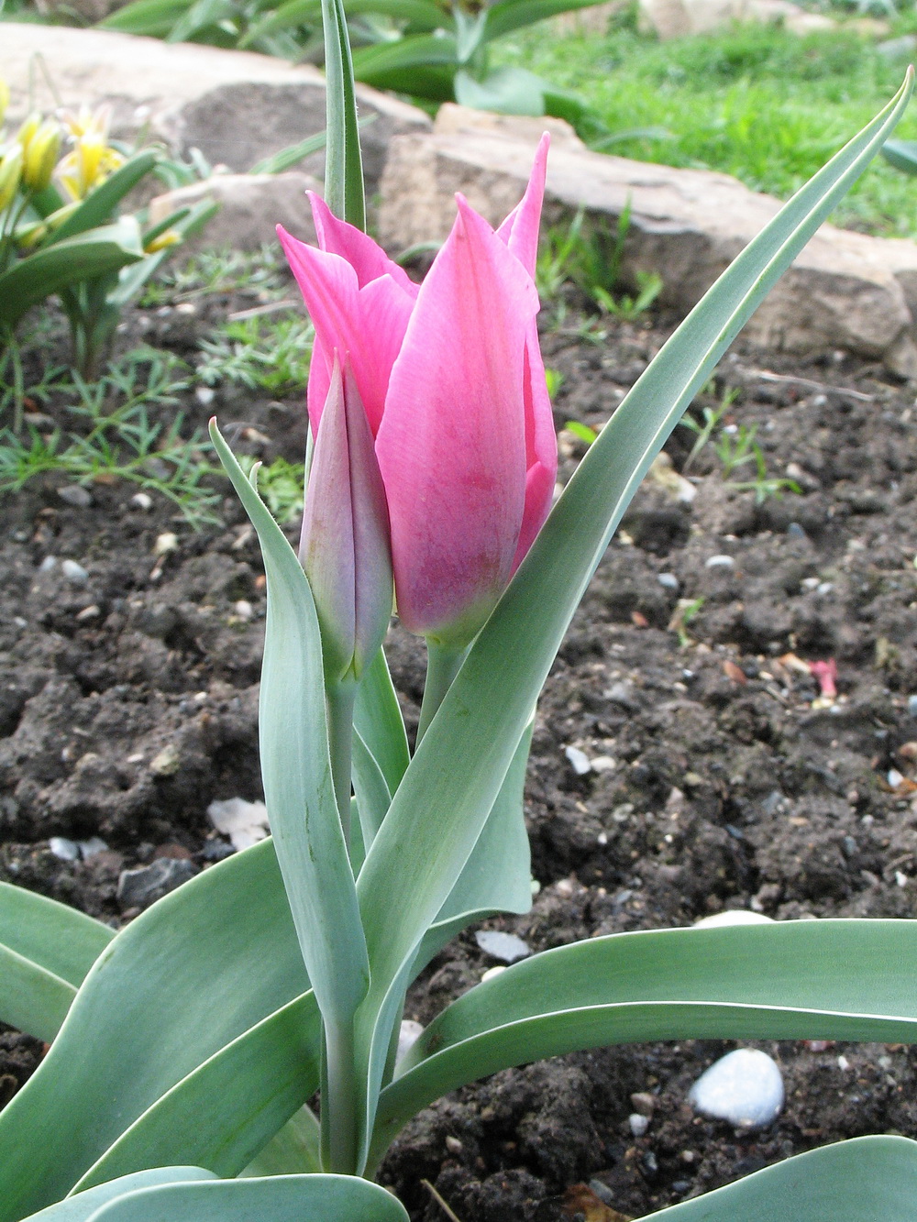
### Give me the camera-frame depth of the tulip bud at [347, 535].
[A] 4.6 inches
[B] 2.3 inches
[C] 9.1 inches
C

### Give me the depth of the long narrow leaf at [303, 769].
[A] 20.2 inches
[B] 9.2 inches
B

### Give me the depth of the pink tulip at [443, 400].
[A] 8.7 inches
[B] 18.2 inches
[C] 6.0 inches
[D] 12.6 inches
A

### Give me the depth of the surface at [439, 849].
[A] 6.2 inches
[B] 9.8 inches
B

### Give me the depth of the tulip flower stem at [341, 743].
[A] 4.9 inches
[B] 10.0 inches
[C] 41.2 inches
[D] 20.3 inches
B

